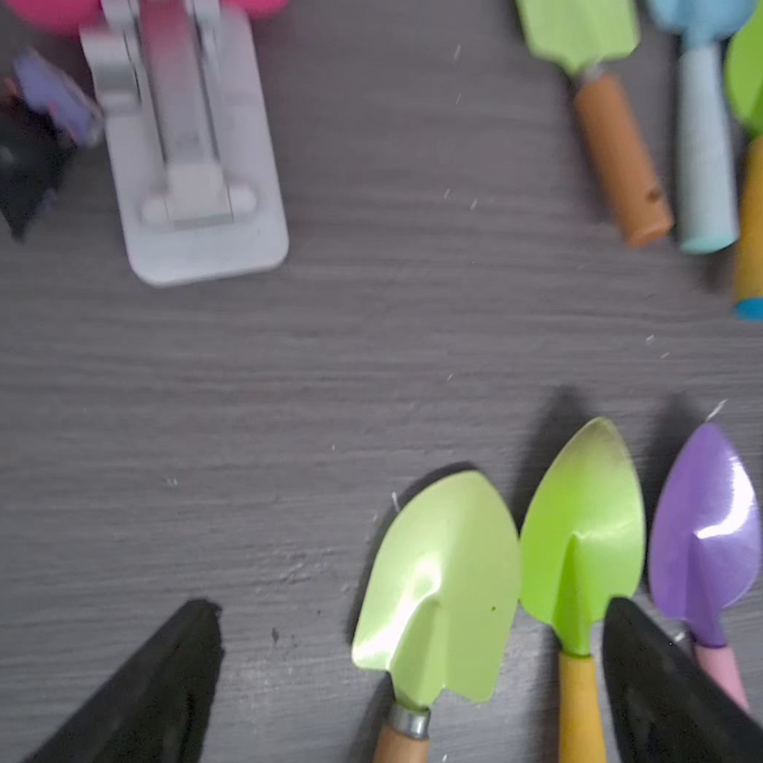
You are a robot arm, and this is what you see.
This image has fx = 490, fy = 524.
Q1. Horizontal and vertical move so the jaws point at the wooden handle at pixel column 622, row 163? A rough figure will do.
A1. 11 cm to the right, 6 cm up

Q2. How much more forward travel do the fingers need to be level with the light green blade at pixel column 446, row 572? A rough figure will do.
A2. 10 cm

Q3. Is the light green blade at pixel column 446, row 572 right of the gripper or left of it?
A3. Right

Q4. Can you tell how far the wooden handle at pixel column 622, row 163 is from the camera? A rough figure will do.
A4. 23 cm

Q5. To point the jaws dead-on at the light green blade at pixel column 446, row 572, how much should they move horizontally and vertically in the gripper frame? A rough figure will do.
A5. 2 cm to the right, 10 cm down

